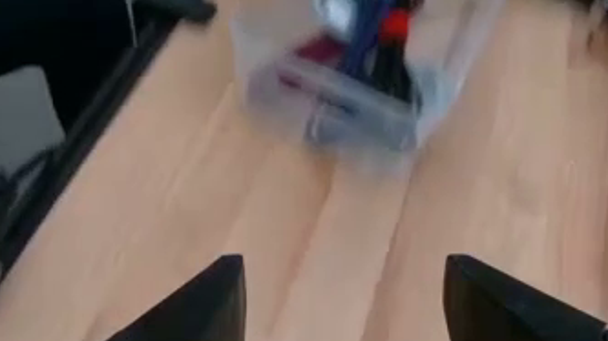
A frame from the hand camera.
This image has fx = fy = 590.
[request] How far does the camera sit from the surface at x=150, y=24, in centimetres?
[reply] approx. 44 centimetres
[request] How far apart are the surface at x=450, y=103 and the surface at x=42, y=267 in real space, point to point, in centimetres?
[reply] approx. 29 centimetres
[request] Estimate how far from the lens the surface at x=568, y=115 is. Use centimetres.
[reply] approx. 45 centimetres
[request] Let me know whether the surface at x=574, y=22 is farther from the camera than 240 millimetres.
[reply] yes
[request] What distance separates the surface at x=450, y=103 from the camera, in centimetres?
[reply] approx. 43 centimetres
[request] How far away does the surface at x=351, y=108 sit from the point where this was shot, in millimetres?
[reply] approx. 379 millimetres
